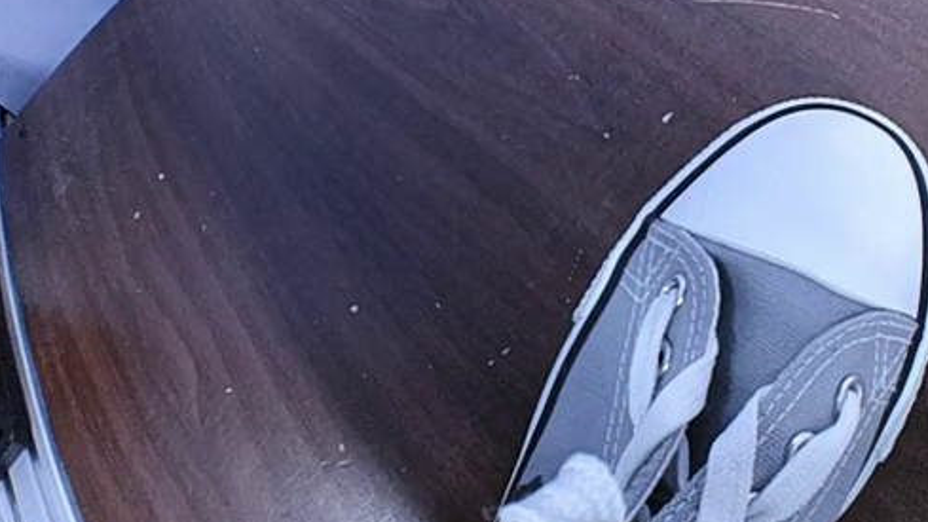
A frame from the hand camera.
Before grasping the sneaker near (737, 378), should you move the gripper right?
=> Yep.
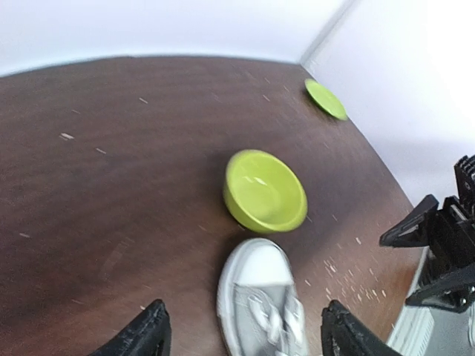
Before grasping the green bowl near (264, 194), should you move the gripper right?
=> Yep.
